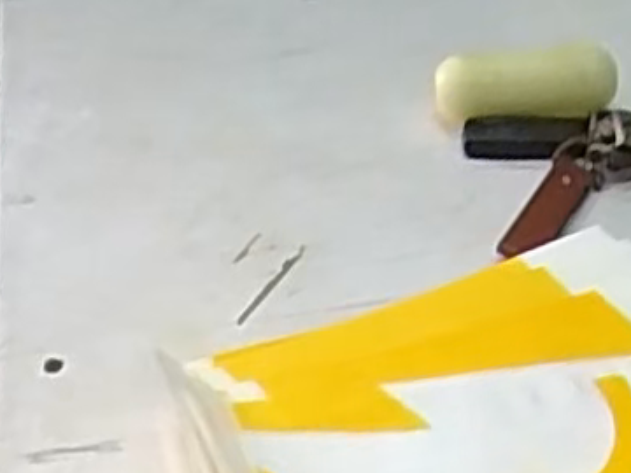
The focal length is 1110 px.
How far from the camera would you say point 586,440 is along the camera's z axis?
333 millimetres

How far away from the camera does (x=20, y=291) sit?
21.70 inches

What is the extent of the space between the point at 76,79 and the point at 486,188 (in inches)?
12.72

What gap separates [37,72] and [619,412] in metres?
0.540

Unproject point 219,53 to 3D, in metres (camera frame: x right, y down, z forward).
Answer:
(-0.065, -0.125, 0.754)

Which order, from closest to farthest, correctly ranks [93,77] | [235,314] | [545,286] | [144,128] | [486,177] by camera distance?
1. [545,286]
2. [235,314]
3. [486,177]
4. [144,128]
5. [93,77]

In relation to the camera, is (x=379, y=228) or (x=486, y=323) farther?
(x=379, y=228)

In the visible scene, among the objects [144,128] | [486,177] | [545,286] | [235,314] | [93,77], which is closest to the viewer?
[545,286]

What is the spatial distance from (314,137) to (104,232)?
0.437ft

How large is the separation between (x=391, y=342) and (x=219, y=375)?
6.2 centimetres

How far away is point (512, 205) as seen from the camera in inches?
22.15

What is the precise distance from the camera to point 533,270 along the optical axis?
17.06 inches

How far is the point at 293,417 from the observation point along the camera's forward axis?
36.4cm

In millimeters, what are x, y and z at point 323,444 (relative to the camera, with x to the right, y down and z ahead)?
(2, 64, 350)

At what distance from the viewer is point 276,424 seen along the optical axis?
36.3 centimetres

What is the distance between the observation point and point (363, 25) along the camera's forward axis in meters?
0.764

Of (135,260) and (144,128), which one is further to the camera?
(144,128)

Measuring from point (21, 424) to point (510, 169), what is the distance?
11.16 inches

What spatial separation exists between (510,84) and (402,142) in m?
0.069

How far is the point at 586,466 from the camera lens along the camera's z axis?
1.063ft

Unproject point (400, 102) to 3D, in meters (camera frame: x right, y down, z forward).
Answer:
(0.052, -0.081, 0.674)

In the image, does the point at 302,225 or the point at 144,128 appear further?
the point at 144,128

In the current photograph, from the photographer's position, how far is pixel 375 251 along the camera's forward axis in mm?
550
